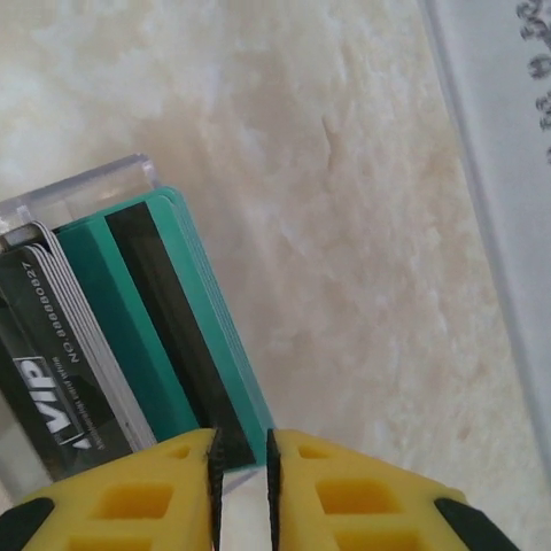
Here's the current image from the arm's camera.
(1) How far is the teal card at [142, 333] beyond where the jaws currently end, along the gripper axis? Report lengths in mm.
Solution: 40
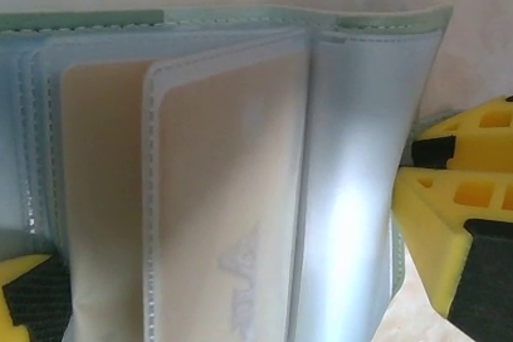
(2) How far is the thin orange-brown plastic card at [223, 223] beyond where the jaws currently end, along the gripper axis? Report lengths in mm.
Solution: 22
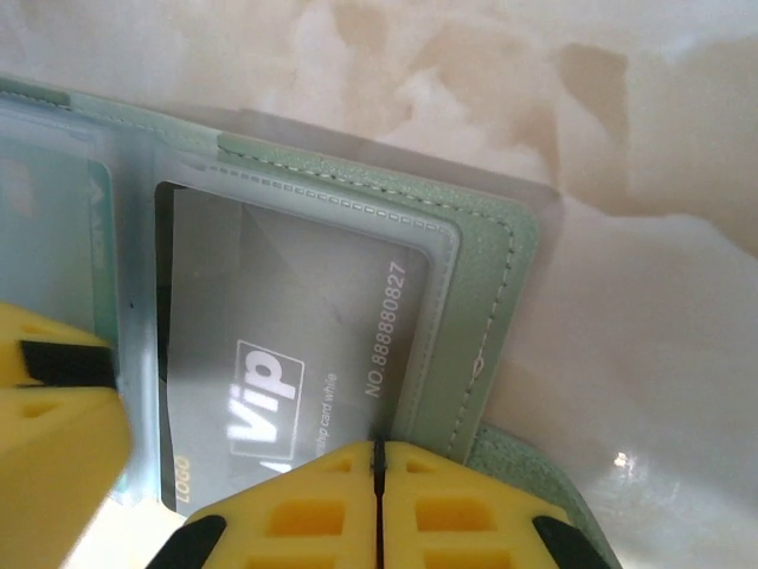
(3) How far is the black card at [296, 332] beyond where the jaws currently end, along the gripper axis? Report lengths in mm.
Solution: 9
